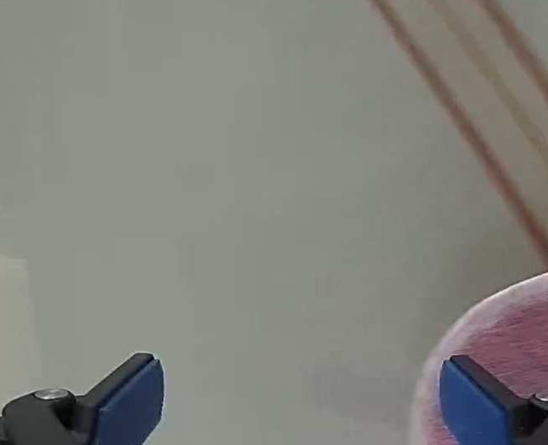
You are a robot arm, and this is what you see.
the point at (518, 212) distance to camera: 6.1 in
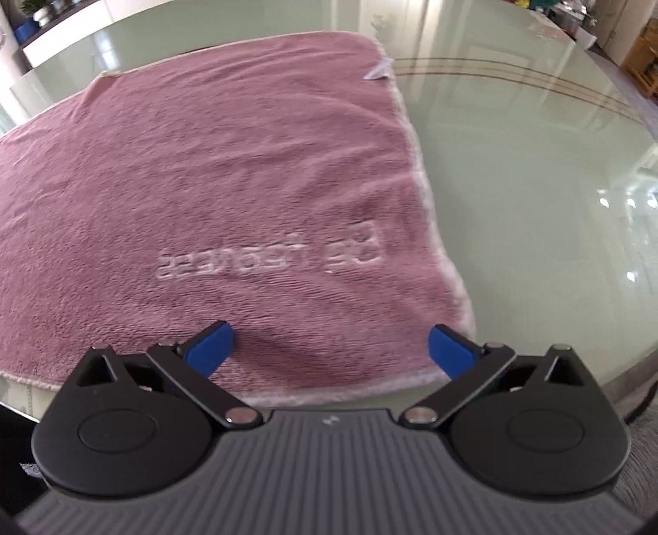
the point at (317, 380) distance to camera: 5.6 in
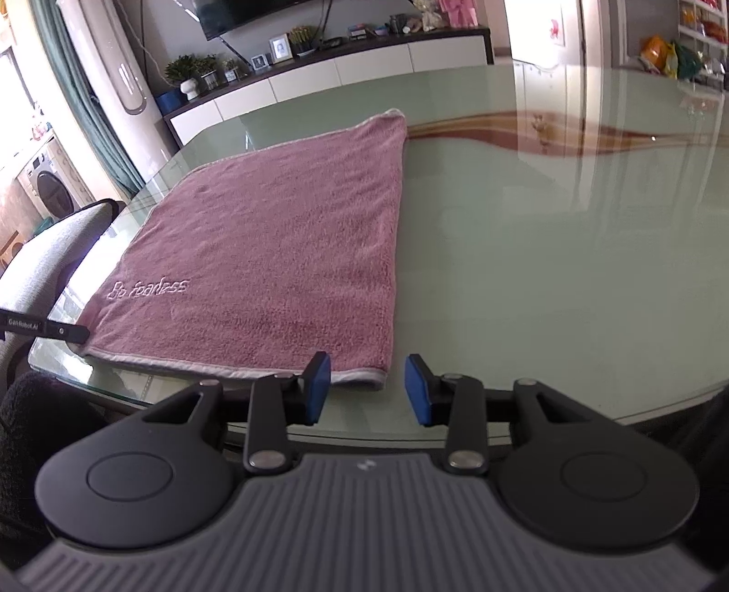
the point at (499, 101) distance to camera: 16.8 in
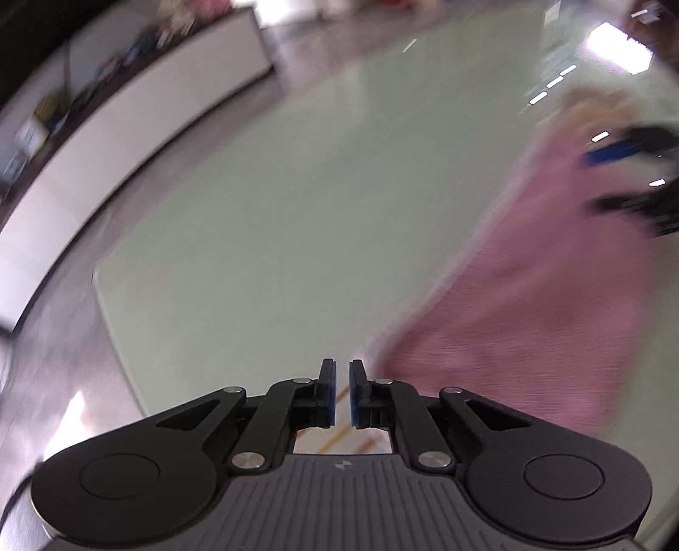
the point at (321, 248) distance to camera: 8.8 in
